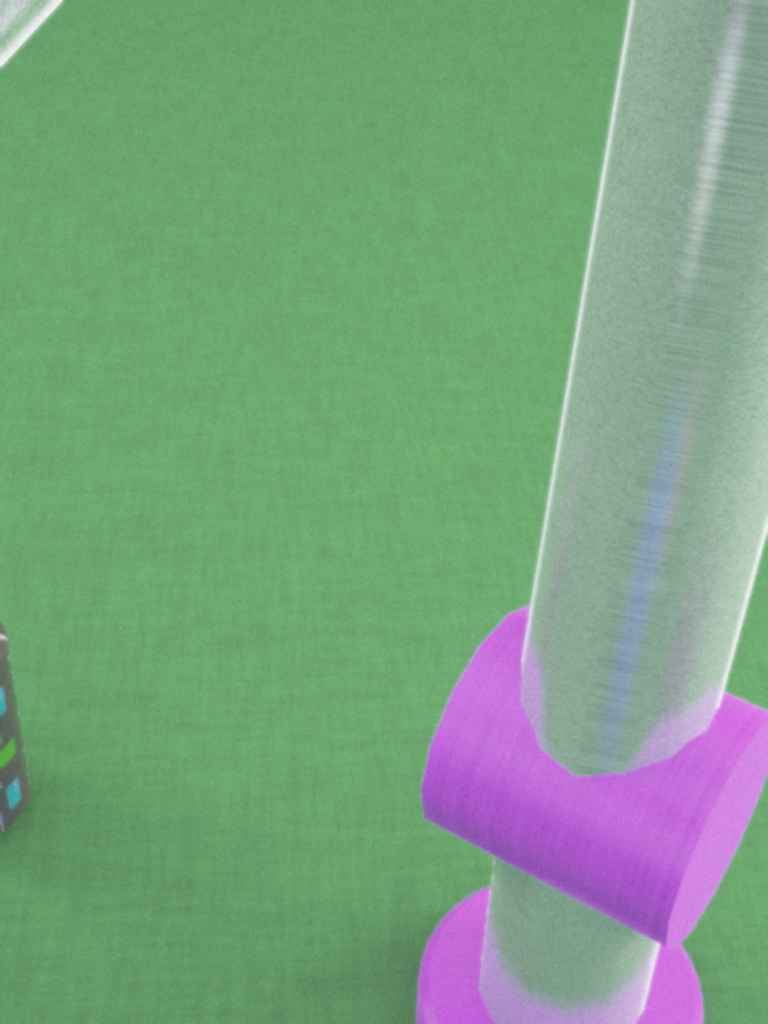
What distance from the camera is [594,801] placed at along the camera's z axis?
54.1 cm

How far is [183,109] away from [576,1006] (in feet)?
3.437

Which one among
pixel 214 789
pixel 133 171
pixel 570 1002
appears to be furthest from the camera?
pixel 133 171

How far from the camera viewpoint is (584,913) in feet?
1.918

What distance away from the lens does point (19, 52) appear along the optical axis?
154.4 centimetres

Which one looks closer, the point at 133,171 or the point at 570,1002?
the point at 570,1002

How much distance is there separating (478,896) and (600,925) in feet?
0.418

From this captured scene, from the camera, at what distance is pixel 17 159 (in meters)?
1.358

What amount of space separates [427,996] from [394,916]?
0.076 m

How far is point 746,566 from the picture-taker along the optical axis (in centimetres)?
50.0

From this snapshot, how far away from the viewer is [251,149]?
4.563ft

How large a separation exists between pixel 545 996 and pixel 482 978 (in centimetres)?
4.5

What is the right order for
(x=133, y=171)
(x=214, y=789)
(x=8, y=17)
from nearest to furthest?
1. (x=8, y=17)
2. (x=214, y=789)
3. (x=133, y=171)

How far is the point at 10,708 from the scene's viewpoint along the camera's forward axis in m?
0.734

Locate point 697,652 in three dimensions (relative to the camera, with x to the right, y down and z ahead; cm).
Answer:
(10.4, 4.7, 51.0)

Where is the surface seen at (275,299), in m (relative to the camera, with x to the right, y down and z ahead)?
(-0.084, -0.164, 1.187)

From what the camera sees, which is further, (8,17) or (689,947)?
(689,947)

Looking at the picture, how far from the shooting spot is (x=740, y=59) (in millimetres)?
395

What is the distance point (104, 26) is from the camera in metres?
1.606

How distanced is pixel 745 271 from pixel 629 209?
0.122 feet

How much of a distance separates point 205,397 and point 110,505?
5.28 inches

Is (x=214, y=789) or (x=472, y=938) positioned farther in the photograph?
(x=214, y=789)

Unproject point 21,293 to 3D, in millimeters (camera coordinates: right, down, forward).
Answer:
(-279, -168, 1181)
